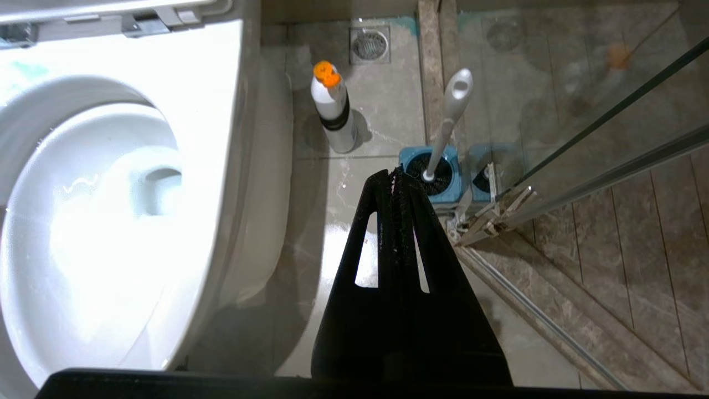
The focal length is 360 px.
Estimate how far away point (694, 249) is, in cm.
66.4
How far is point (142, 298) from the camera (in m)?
0.500
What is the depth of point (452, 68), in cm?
74.9
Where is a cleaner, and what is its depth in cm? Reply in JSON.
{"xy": [328, 90], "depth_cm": 56.5}
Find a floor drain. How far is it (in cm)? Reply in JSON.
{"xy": [368, 39], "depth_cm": 84.9}
